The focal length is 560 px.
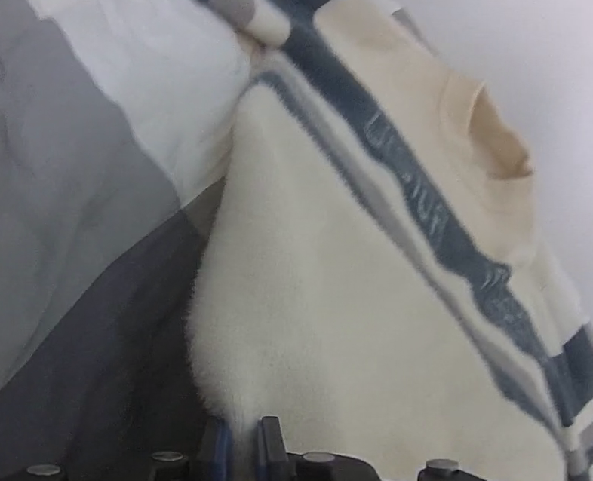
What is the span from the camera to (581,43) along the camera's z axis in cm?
115.0

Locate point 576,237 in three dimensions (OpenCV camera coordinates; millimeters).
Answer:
(733, -23, 1365)

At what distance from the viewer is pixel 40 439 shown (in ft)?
0.57

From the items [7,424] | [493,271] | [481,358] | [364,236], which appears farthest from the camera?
[493,271]

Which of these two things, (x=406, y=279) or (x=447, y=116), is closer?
(x=406, y=279)

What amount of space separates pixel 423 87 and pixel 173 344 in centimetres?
47.7

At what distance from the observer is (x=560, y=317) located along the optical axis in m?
0.69

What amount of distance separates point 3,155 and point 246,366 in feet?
0.44

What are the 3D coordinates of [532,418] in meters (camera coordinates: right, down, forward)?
(0.216, 0.154, 0.464)

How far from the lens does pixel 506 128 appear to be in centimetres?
66.0

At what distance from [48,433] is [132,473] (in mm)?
105

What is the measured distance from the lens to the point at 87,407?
195 millimetres

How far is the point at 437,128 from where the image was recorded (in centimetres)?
62.8

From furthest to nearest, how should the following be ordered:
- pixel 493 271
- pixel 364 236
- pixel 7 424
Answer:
pixel 493 271, pixel 364 236, pixel 7 424

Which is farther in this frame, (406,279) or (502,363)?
(502,363)

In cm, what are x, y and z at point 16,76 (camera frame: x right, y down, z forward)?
(-12.7, -8.0, 23.4)

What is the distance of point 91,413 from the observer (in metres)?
0.20

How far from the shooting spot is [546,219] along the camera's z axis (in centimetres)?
137.7

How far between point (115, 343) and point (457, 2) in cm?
126.5

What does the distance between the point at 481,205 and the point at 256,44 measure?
339mm

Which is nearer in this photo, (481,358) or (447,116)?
(481,358)

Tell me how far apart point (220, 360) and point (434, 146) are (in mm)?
483

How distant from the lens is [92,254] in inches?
8.98
